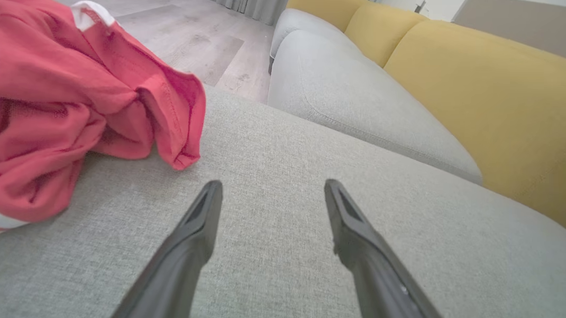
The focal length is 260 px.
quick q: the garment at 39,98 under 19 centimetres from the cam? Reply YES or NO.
YES

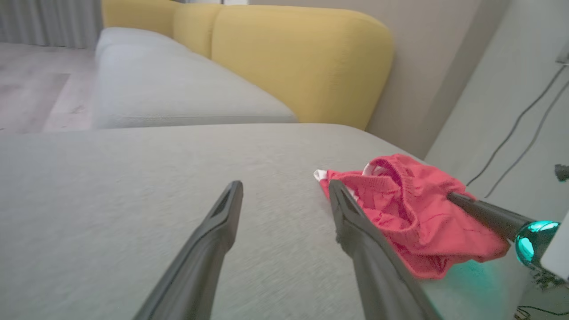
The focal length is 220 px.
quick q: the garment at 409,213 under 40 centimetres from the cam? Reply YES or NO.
YES

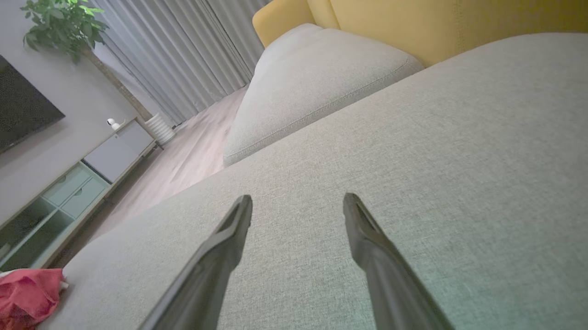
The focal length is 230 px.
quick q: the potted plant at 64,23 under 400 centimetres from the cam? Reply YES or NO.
YES

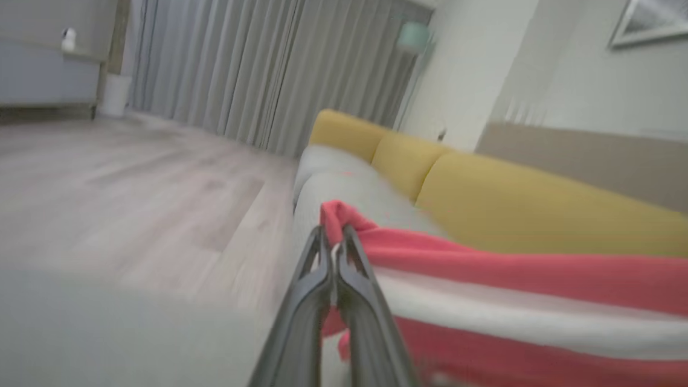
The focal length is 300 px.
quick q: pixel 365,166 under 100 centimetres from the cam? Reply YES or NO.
NO

